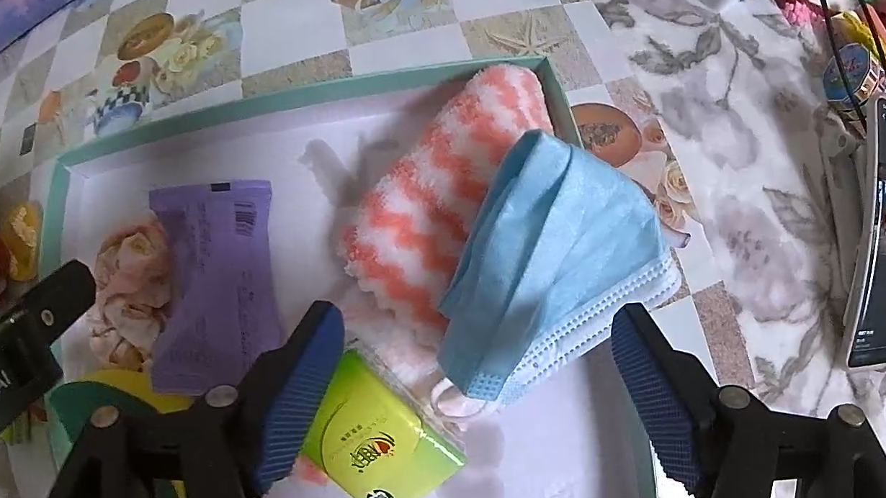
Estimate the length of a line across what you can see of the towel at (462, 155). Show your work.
Actual span ≈ 11.5 cm
Opposite edges: (381, 308), (510, 65)
Span in the image = √((510 − 381)² + (308 − 65)²) = 275 px
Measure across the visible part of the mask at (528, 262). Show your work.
Actual span ≈ 8.0 cm
Opposite edges: (446, 318), (640, 187)
Span in the image = √((640 − 446)² + (318 − 187)²) = 234 px
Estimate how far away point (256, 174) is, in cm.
20.8
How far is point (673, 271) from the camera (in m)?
0.147
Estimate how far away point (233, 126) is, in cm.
20.4
